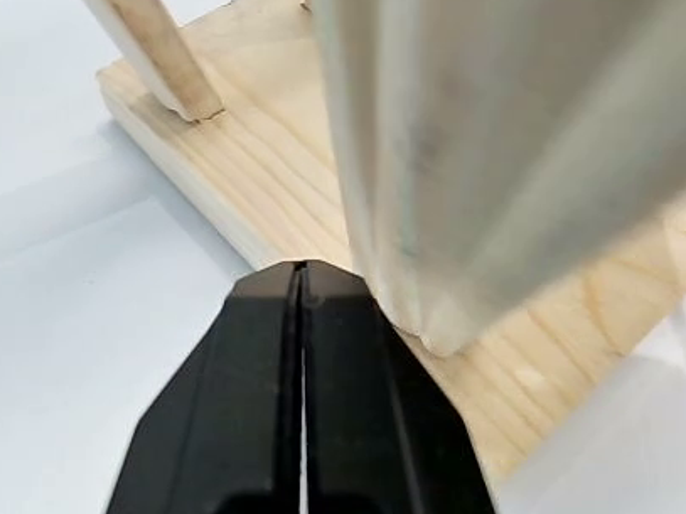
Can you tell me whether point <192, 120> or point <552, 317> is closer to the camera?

Point <552, 317>

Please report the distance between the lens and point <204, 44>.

22.7 centimeters

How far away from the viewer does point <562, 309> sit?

15.8 centimeters

